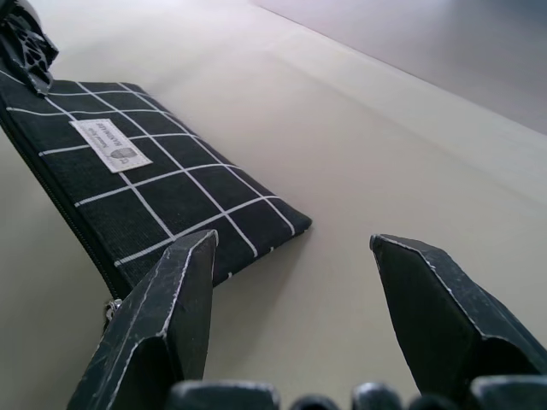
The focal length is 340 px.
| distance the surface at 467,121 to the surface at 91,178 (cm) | 24.8 |
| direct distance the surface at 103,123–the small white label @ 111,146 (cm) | 2.9 |
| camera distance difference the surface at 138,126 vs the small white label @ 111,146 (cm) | 3.2 |
